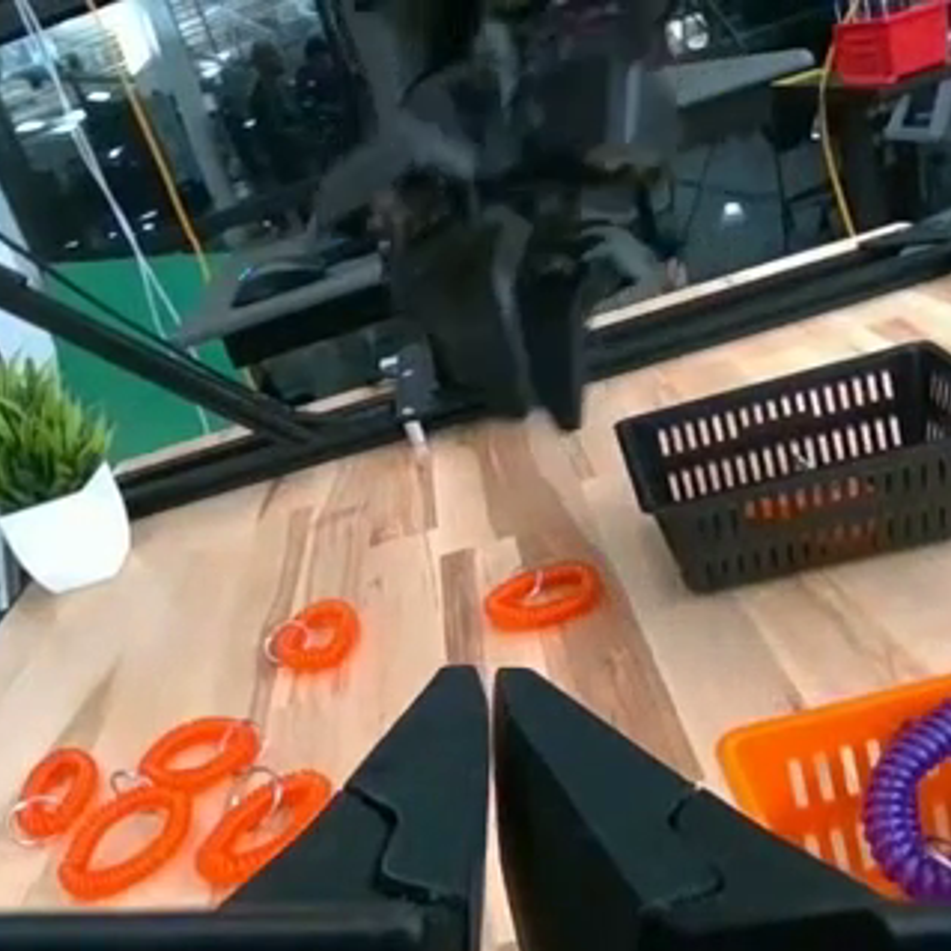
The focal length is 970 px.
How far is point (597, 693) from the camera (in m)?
0.396
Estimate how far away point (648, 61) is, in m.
0.371
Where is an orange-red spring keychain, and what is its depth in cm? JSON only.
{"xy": [553, 594], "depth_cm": 47.8}
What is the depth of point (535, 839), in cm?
8.3
